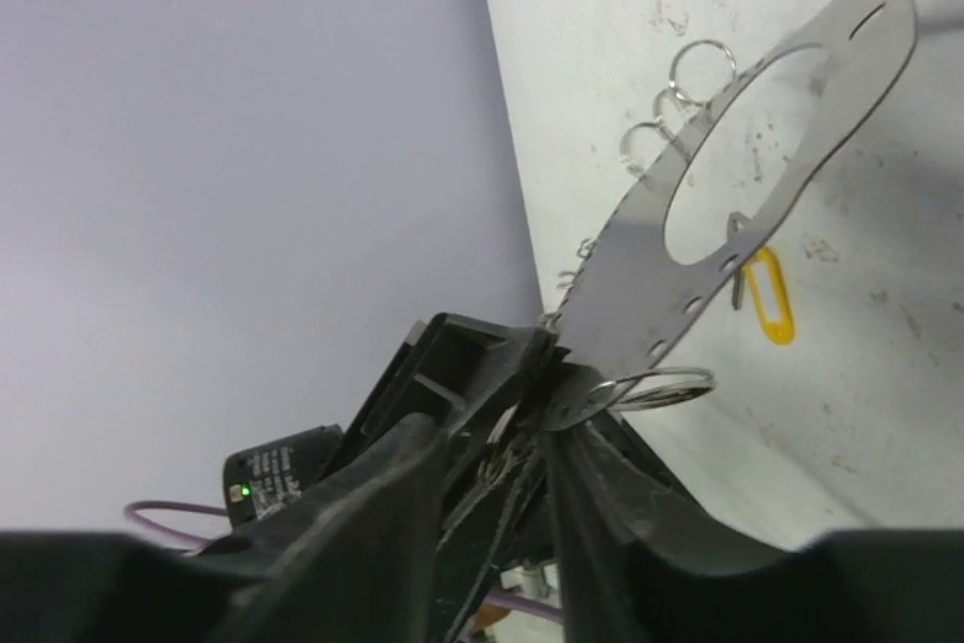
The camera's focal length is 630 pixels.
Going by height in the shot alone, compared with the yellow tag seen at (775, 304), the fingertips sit lower.
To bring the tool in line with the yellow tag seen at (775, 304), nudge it right.
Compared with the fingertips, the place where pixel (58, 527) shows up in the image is lower.
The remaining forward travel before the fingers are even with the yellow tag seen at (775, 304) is 4.9 in.
